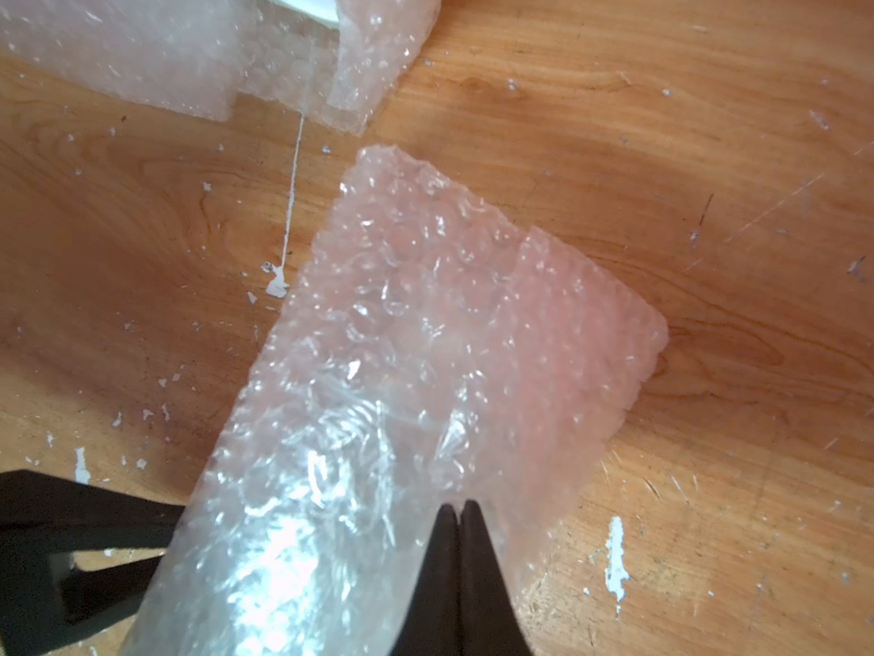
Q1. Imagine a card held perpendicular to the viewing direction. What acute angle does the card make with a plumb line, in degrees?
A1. 75

